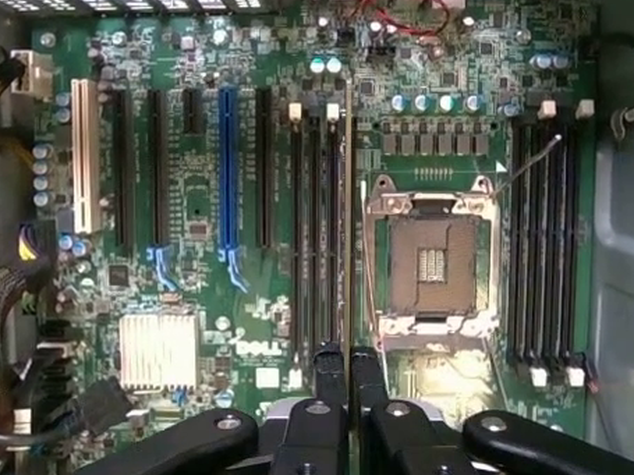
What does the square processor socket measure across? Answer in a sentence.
A gripper closing on the square processor socket needs an opening of about 4.8 cm.

